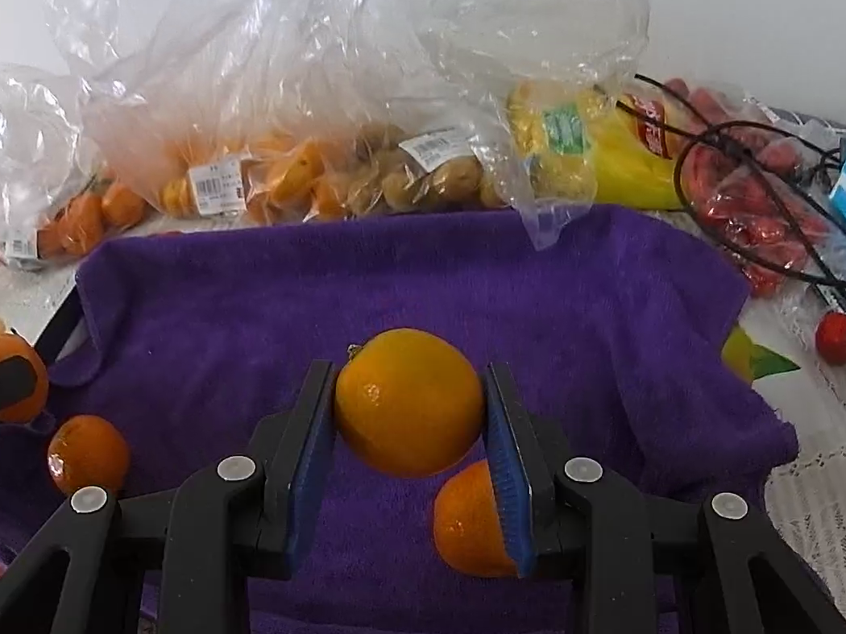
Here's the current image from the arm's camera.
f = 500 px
Operator: How far would I have to move to get from the smooth yellow-orange fruit seen at (407, 397) to the towel seen at (608, 328) in a straight line?
(A) 403 millimeters
(B) 93 millimeters
(C) 247 millimeters
(D) 151 millimeters
Robot: D
Operator: How far should the jaws open to grab the smooth yellow-orange fruit seen at (407, 397)?
(A) 33 millimeters
(B) 281 millimeters
(C) 137 millimeters
(D) 67 millimeters
Robot: A
Operator: What's nearer the camera in this picture, the smooth yellow-orange fruit seen at (407, 397) or the towel seen at (608, 328)?
(A) the smooth yellow-orange fruit
(B) the towel
Robot: A
